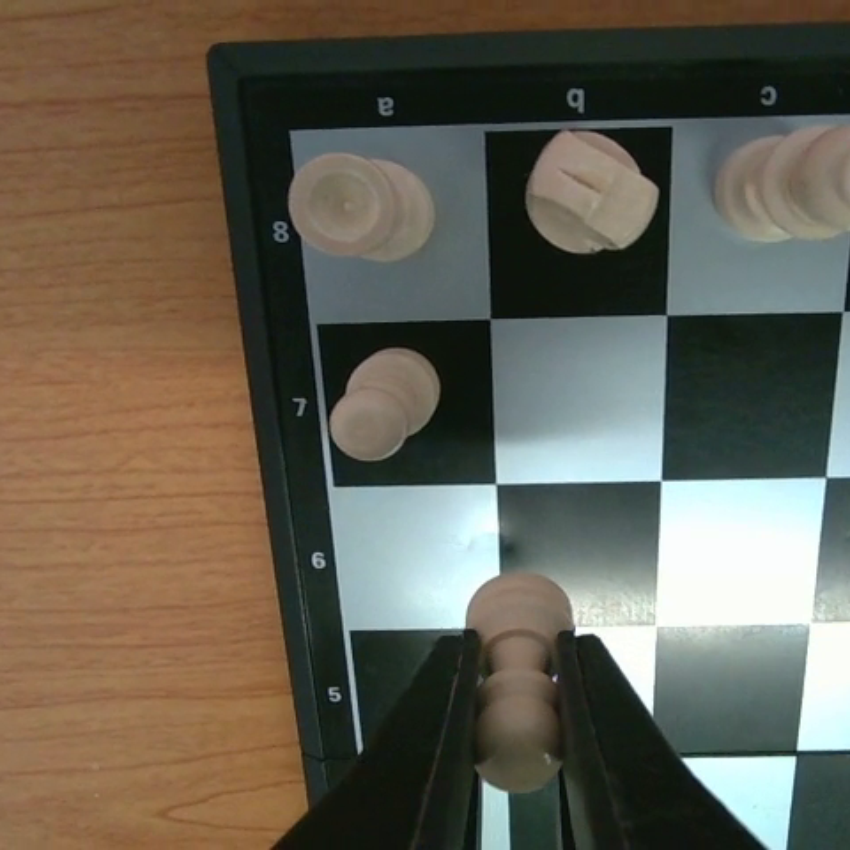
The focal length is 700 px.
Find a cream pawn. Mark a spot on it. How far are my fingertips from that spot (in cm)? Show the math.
Where the fingertips would meet: at (519, 678), depth ≈ 9.5 cm
Cream pawn: at (521, 730), depth ≈ 8.1 cm
Ahead = object depth − fingertip depth = 8.1 − 9.5 = -1.4 cm
Right of the fingertips ≈ 0.0 cm
Down from the fingertips ≈ 0.1 cm
Total distance = √(ahead² + right² + down²) = √((-1.4)² + 0.0² + 0.1²) = 1.4 cm
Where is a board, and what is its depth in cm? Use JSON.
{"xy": [264, 443], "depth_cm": 13.2}
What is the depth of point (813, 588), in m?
0.138
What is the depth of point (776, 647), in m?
0.142
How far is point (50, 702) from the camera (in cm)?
16.7
